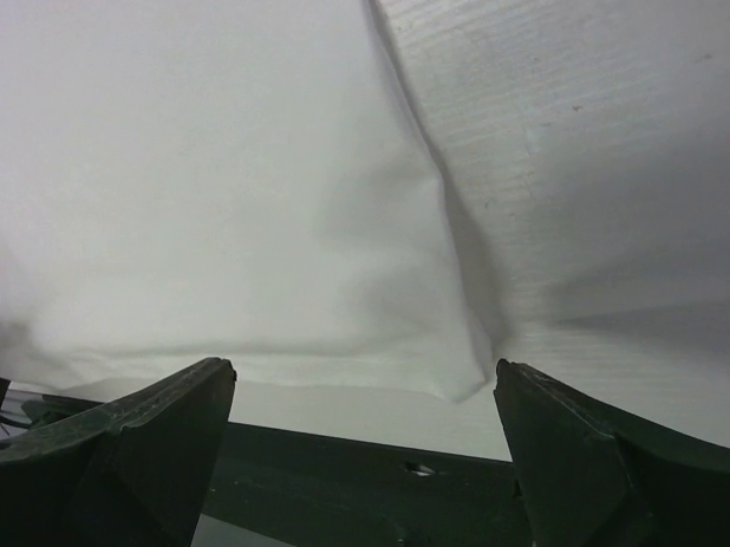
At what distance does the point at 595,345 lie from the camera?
15.3 centimetres

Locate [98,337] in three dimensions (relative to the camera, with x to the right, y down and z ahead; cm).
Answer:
(-21.5, 5.1, 37.2)

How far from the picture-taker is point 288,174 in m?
0.183

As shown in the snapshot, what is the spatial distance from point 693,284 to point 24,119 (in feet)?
1.065

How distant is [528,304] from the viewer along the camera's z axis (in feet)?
0.523

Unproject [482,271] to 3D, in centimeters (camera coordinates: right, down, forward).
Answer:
(4.1, -0.1, 16.2)

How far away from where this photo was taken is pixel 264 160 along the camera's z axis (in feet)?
0.607

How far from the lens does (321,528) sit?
36.2 centimetres

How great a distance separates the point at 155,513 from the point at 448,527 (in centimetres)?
22.2

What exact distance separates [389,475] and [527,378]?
182 mm

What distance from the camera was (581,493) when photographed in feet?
0.287

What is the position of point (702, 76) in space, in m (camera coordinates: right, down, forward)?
(0.078, -0.046, 0.106)

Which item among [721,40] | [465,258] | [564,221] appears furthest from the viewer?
[465,258]

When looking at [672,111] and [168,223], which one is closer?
[672,111]

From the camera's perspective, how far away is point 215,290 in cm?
25.2

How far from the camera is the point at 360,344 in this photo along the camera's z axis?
0.215 m

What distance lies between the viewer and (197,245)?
239 mm

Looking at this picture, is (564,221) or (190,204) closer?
(564,221)

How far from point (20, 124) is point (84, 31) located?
0.336 ft

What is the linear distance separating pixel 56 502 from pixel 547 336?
0.472ft

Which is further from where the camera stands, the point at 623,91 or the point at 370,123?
the point at 370,123

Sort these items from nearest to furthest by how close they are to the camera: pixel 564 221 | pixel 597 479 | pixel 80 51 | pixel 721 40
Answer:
pixel 597 479 → pixel 721 40 → pixel 564 221 → pixel 80 51

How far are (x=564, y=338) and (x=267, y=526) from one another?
0.366 m
